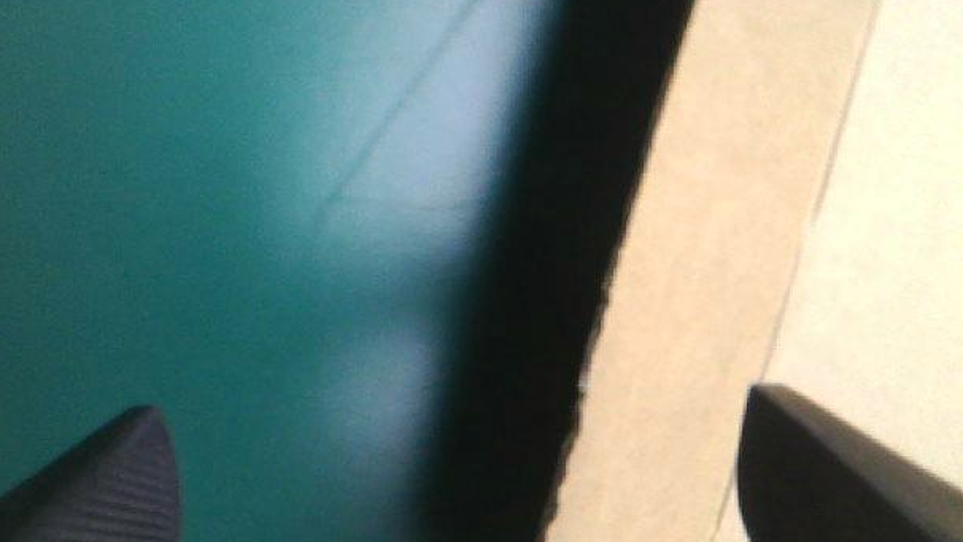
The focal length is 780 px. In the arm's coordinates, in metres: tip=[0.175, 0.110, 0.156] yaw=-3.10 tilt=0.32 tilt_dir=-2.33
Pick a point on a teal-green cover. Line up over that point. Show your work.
Teal-green cover: at (185, 143)
Where the gripper would land: (376, 326)
Gap right in the image ≈ -0.044 m
Gap up in the image ≈ 0.048 m
Image right, in the arm's axes = (cos(yaw), sin(yaw)) = (cos(-3.10), sin(-3.10)) = (-0.999, -0.042)
Image up, in the arm's axes = (-sin(yaw), cos(yaw)) = (0.042, -0.999)
Move = gap right * image right + gap up * image up = -0.044 * (-0.999, -0.042) + 0.048 * (0.042, -0.999) = (0.046, -0.046) m
Goal = tip + move = (0.175, 0.110) + (0.046, -0.046) = (0.221, 0.064) m
Length of the move = sqrt(0.046^2 + (-0.046)^2) = 0.065 m
Lined up before the move (within 0.02 m)? 0.065 >= 0.02, so no
